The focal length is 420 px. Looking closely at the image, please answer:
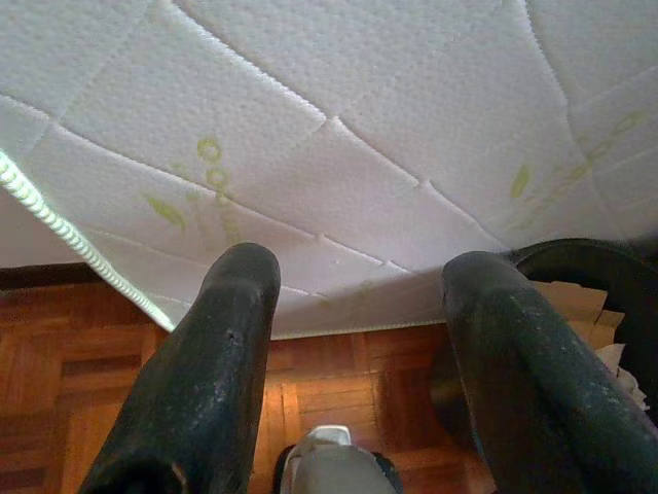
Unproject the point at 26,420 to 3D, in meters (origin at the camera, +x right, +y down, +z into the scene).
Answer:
(-0.457, 0.260, 0.633)

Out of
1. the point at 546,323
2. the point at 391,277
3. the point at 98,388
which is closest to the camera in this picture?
the point at 546,323

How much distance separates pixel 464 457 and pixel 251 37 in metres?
0.688

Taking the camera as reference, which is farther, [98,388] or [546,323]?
[98,388]

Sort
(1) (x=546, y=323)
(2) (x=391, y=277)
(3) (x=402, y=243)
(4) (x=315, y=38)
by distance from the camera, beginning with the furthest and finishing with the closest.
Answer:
1. (2) (x=391, y=277)
2. (3) (x=402, y=243)
3. (4) (x=315, y=38)
4. (1) (x=546, y=323)

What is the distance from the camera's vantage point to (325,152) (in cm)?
27.1

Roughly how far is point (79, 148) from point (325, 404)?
1.797 feet

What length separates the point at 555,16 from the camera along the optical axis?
0.196 metres

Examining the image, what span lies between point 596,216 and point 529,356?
1.348ft

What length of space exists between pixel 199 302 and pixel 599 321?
594 mm

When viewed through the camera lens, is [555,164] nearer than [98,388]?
Yes

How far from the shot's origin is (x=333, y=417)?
0.666 metres

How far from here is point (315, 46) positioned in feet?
0.656

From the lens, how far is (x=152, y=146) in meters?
0.252

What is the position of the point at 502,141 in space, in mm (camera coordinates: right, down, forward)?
(118, -73, 276)

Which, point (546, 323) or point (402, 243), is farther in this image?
point (402, 243)

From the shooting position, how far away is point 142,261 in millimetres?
390

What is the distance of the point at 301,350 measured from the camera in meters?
0.701

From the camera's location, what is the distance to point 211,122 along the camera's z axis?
0.239 meters

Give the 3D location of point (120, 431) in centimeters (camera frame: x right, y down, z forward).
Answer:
(-2.8, 2.5, 5.7)

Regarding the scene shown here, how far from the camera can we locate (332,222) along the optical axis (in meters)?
0.353

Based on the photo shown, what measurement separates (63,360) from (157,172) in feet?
1.840

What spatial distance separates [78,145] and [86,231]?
0.110 m
